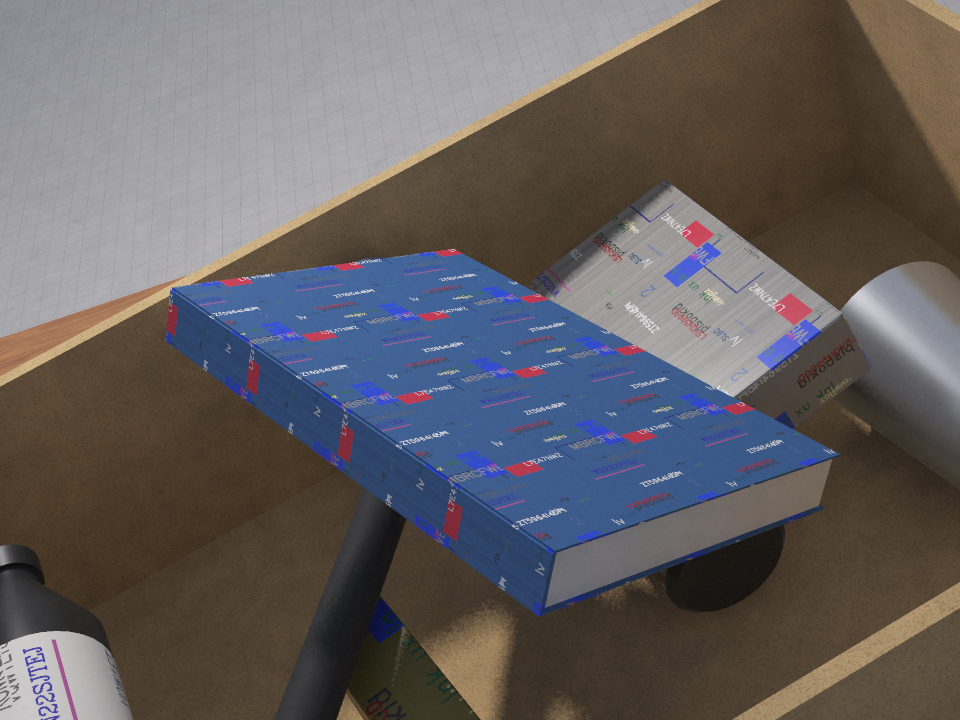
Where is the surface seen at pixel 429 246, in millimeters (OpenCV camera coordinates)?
(-28, -63, 816)

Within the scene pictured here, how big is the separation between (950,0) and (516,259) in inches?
77.68

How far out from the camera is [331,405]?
57.2cm

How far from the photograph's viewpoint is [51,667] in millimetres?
599

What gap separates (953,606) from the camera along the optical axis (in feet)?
1.636

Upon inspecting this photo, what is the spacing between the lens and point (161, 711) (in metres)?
0.790

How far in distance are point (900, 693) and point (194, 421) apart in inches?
17.26

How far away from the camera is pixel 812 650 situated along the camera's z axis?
69.6 centimetres

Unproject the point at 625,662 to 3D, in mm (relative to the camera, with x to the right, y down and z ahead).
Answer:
(72, 149, 723)

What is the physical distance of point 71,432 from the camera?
78.7 cm

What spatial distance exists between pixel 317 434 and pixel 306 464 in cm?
28.8

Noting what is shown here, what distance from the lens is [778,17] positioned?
0.827m

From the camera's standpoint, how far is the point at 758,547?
70.5 cm

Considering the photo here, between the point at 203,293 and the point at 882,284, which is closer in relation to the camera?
the point at 203,293

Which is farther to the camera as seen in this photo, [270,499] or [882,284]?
[270,499]

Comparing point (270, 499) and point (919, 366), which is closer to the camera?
point (919, 366)

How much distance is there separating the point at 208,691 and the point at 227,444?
0.138m
